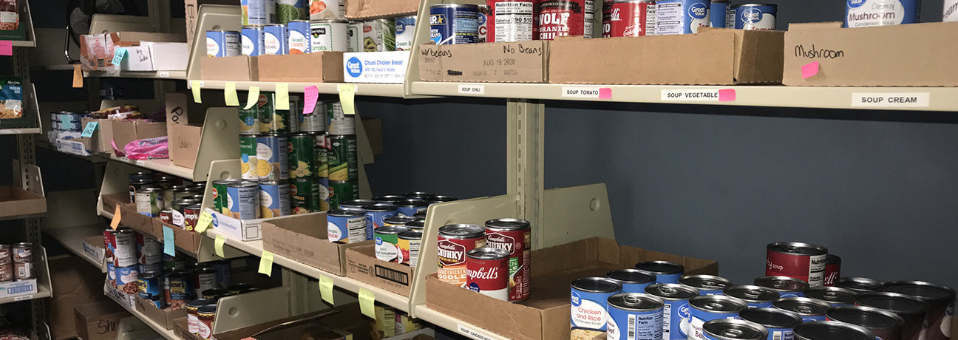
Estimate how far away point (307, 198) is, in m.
2.514
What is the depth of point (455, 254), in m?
1.637
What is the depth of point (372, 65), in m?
1.888
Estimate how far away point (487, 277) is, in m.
1.540
